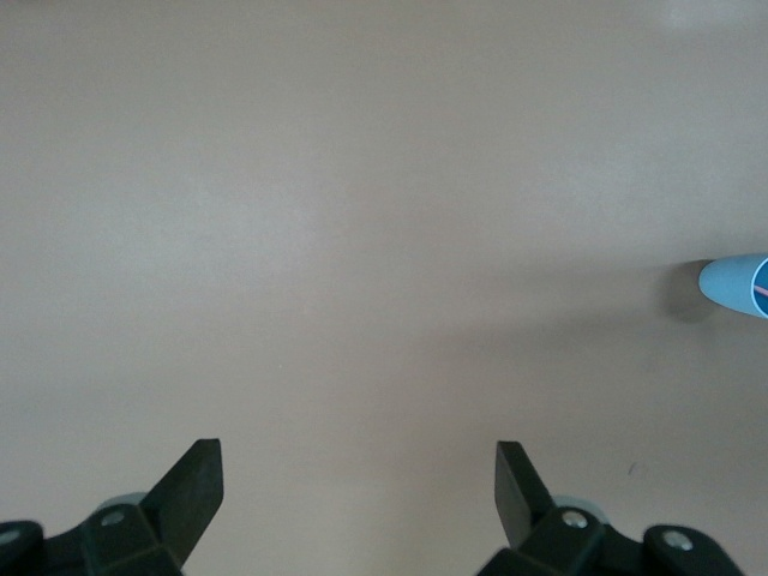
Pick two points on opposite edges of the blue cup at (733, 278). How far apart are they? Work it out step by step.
Physical size ≈ 6.3 cm
Edge pixels: (733, 257), (733, 309)
Size in pixels = 309 − 257 = 52 px
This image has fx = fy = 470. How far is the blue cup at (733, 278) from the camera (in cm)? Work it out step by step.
Distance = focal length × physical size ÷ size in pixels = 470 × 6.3 ÷ 52 = 56.9 cm
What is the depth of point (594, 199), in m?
0.597
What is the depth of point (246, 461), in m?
0.618
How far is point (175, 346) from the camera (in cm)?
60.3
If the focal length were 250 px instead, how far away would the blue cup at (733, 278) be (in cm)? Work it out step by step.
Distance = focal length × physical size ÷ size in pixels = 250 × 6.3 ÷ 52 = 30.3 cm
